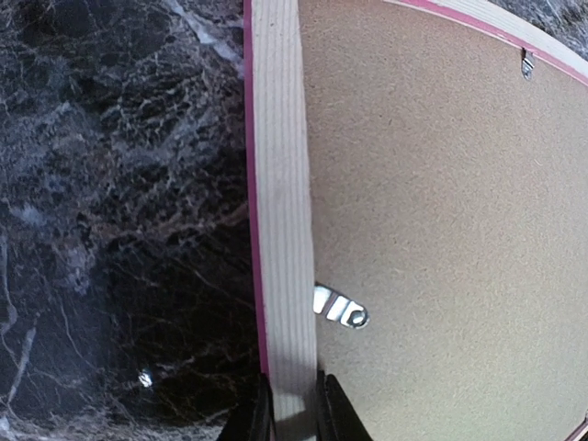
How far is pixel <452, 98> from where the picture was taken? Measure in mm. Just the number.
Answer: 113
From the camera's point of view, is pixel <255, 41> or pixel <491, 27> farther away?
Answer: pixel <491, 27>
Estimate how far from the lens pixel <52, 18> is. Measure in mm. Just the number.
Answer: 77
which is deeper pixel <186, 59> or pixel <508, 193>
Answer: pixel <508, 193>
Could you work out the distance between pixel <255, 41> and pixel <508, 193>? Measure in mm. Just the number.
Answer: 127
Depth estimate for pixel <410, 43>, please. Measure in mm. Just the number.
Answer: 107
